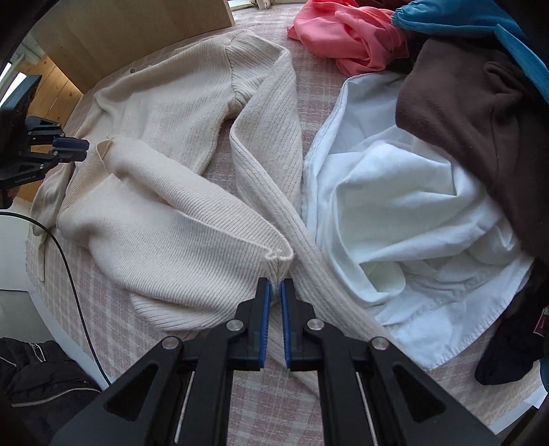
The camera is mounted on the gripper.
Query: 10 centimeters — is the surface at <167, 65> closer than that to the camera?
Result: No.
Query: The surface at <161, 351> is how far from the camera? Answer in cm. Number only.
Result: 6.1
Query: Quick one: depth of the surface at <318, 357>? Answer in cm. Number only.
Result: 6.8
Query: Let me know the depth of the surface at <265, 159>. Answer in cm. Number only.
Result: 16.5
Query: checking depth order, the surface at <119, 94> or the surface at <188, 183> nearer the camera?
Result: surface at <188, 183>
